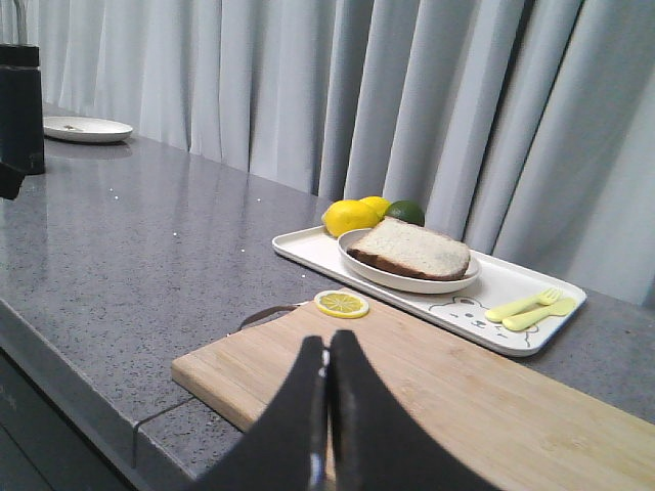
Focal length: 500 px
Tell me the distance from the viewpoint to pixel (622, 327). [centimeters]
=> 62.3cm.
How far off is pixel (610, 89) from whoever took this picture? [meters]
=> 0.721m.
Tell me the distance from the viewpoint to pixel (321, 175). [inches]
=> 41.7in.
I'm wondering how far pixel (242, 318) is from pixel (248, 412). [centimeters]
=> 16.8cm.
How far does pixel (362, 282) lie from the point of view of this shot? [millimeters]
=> 610mm.
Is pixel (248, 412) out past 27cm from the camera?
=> Yes.
